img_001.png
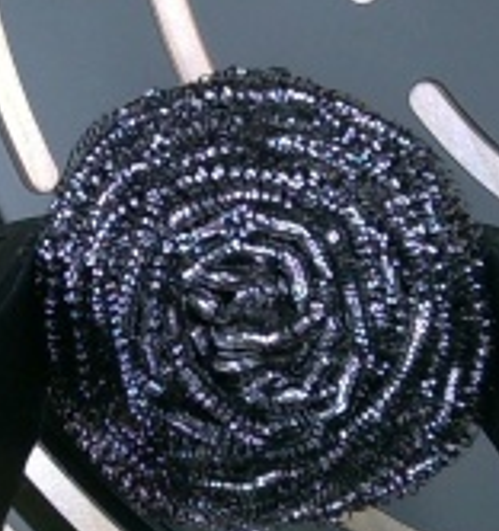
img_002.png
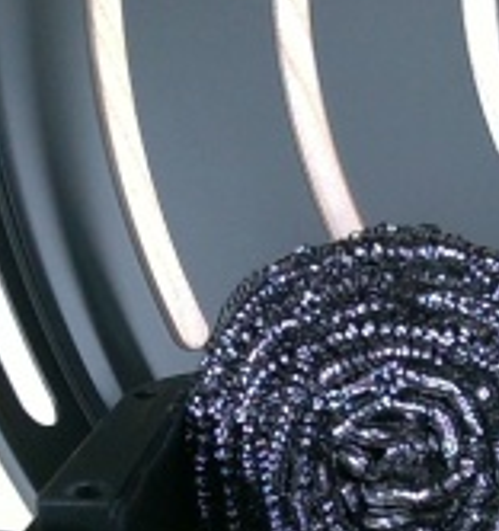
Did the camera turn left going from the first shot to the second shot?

yes

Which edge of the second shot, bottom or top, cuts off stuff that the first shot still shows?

bottom

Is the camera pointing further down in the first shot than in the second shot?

yes

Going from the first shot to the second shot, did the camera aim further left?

yes

